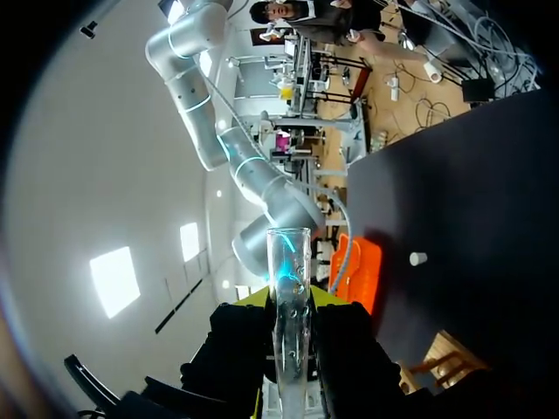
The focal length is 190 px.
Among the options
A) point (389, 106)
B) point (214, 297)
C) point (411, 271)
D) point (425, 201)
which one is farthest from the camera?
point (214, 297)

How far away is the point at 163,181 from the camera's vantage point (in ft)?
7.008

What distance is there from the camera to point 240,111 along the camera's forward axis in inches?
200.71

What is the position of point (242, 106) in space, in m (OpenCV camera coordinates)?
(-1.508, -3.618, 5.079)

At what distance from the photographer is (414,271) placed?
0.273 m

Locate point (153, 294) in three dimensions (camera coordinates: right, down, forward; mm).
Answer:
(-1716, 959, 1738)

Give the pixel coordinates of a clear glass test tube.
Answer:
[289,262]

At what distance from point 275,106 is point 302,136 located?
217.4 centimetres

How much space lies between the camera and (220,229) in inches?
176.43

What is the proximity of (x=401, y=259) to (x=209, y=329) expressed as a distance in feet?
13.701

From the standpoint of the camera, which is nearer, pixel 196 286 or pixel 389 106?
pixel 389 106

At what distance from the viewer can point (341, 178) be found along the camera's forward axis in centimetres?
296.4

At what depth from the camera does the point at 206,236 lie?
369.1 cm

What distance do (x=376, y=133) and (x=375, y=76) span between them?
69.7 centimetres

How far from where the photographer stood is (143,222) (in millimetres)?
1719

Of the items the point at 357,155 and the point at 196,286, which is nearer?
the point at 357,155

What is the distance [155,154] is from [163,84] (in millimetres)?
1063

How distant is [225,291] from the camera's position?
4.489m
